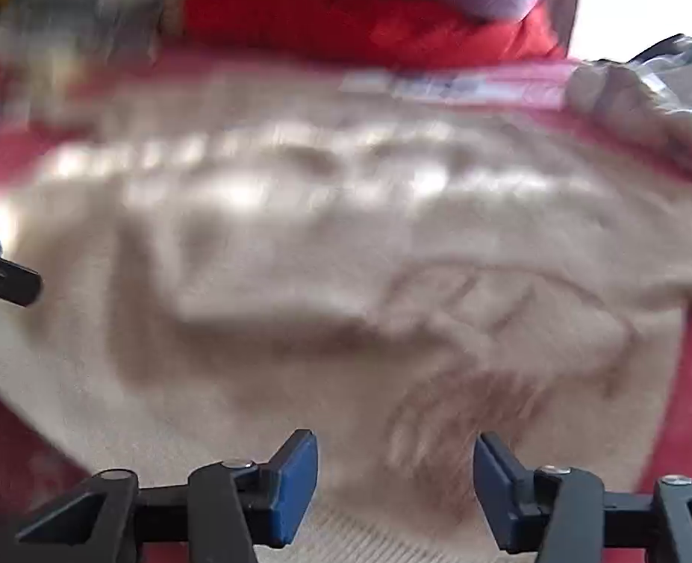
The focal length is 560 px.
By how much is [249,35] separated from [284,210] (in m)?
0.512

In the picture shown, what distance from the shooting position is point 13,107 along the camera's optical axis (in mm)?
513

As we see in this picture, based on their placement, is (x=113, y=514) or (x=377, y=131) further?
(x=377, y=131)

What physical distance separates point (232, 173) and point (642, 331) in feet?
0.902

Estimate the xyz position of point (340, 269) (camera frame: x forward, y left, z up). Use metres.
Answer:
(0.296, 0.003, 0.007)

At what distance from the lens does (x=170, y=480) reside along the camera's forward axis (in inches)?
7.47

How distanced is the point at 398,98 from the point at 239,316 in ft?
1.131

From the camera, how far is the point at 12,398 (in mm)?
212

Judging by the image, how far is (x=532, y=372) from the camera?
23.6 cm

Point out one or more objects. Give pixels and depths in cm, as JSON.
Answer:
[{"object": "red garment", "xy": [343, 7], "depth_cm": 67.7}, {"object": "beige sweater", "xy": [343, 228], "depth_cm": 32.6}]

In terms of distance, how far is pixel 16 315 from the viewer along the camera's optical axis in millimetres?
249

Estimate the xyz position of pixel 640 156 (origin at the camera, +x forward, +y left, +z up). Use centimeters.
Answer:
(47.5, -28.2, 12.5)

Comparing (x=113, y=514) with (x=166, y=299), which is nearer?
(x=113, y=514)

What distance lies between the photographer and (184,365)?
0.781ft

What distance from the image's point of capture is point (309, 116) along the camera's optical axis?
467mm

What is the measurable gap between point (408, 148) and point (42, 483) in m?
0.339

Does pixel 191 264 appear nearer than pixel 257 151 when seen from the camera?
Yes

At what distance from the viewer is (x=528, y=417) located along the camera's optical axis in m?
0.216
